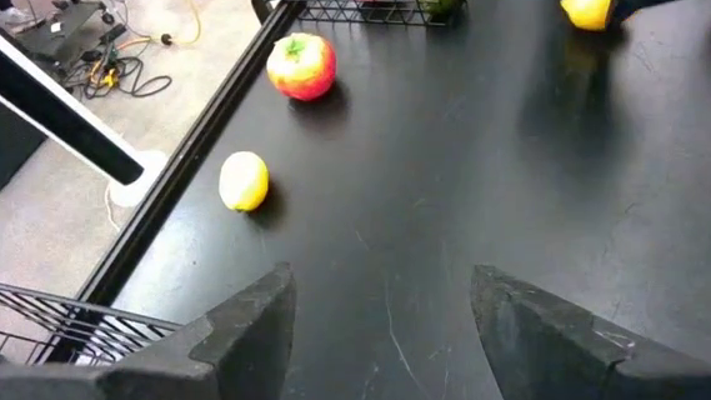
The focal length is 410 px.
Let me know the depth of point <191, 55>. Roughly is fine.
about 2.35 m
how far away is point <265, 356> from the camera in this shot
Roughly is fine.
about 0.08 m
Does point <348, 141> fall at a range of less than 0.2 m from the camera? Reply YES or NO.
NO
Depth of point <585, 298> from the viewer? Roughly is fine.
about 0.30 m
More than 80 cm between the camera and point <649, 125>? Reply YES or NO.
NO
